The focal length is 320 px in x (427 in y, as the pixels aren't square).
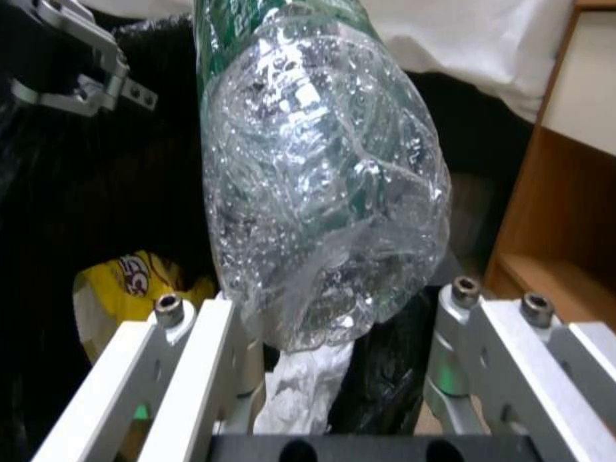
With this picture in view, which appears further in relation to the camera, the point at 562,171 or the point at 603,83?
the point at 562,171

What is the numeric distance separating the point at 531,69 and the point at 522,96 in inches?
1.29

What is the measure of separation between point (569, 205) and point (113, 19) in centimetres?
83.1

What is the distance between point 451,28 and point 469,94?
9.8cm

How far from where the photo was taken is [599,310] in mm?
559

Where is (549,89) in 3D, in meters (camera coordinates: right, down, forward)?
(0.419, -0.185, 0.553)

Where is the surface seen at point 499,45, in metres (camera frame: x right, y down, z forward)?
(0.300, -0.219, 0.501)

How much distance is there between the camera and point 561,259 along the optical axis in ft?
2.25

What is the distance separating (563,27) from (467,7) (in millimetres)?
183

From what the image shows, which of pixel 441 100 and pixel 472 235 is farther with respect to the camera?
pixel 472 235

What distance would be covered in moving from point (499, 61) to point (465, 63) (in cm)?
6.0

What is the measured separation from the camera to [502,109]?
560 millimetres

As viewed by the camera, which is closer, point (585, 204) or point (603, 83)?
point (603, 83)

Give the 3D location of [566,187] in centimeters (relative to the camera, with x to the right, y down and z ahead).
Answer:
(50.8, -6.4, 62.8)

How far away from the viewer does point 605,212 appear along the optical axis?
0.67m

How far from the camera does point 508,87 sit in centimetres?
52.2

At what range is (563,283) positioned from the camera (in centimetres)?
60.9

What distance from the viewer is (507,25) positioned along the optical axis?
497 mm

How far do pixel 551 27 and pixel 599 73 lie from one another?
0.09 m

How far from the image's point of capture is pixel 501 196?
0.71 meters

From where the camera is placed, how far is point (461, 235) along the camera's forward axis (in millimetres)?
734
